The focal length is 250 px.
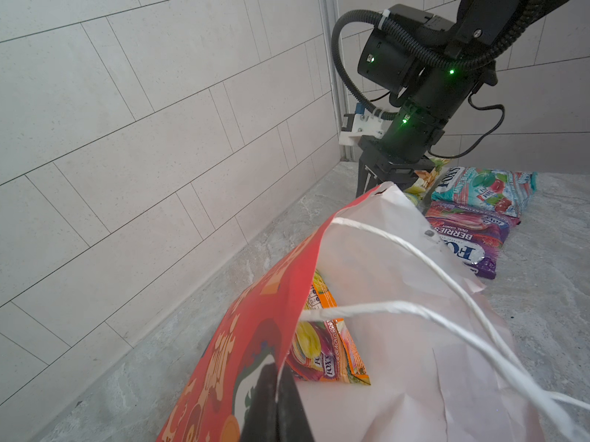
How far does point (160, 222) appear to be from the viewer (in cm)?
47.4

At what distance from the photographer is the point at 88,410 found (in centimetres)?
36.8

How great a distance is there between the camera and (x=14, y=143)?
0.311 meters

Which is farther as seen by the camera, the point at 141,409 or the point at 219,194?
the point at 219,194

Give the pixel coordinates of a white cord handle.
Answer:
(371, 308)

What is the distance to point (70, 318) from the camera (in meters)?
0.387

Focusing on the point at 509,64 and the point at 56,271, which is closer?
the point at 56,271

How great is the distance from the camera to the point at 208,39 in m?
0.482

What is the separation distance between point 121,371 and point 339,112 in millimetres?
847

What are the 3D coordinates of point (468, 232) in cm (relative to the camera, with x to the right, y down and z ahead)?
(29.0, 2.1, 44.2)

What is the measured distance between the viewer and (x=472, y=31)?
0.259 m

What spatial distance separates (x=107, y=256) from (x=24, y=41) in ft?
0.998

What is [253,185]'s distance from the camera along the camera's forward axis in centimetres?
63.1

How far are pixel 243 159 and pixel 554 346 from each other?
1.915ft

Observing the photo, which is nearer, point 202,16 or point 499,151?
point 202,16

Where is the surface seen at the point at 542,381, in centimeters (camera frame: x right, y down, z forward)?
(26.5, 16.2, 28.2)

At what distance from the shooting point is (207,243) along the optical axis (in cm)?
56.1

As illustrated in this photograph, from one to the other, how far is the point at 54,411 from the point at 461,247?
2.479ft
